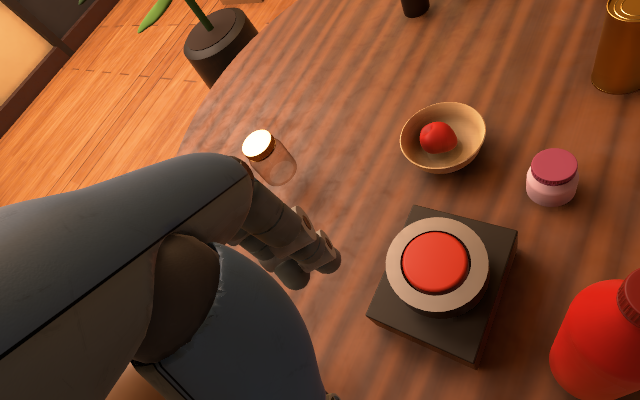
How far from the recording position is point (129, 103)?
2.672m

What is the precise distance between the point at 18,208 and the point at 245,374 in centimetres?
7.2

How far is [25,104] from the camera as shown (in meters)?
3.318

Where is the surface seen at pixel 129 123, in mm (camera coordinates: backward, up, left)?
(-2541, 498, 1241)

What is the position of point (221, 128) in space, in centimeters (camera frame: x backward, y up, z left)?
(-85.0, 15.6, 21.5)

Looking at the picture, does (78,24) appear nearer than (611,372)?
No

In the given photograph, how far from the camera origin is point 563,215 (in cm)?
48.8

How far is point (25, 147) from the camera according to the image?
297.3 cm

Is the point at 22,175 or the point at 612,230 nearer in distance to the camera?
the point at 612,230

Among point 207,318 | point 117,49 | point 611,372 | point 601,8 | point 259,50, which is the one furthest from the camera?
point 117,49

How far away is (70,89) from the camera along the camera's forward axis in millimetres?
3172

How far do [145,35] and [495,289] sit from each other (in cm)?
342.3

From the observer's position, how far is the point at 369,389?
0.477 metres

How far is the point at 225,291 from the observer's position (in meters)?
0.113

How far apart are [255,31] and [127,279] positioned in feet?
7.092

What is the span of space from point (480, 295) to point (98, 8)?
4309mm

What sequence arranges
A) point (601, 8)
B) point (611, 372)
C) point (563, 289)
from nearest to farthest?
point (611, 372) → point (563, 289) → point (601, 8)

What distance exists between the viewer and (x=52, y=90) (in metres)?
3.308

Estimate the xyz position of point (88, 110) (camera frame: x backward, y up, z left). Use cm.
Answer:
(-286.2, 65.7, 169.9)

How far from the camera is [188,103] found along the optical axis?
2.382 m

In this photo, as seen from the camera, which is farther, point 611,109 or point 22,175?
point 22,175

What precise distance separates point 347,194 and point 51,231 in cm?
55.7
